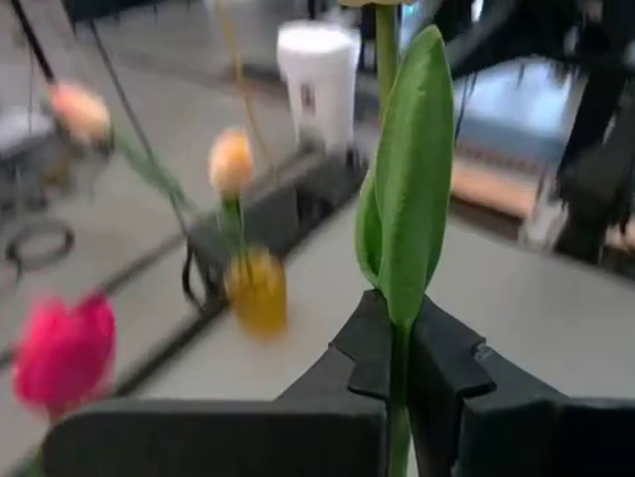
- which of point (343, 270) and point (438, 81) does the camera see from farther away
- Point (343, 270).
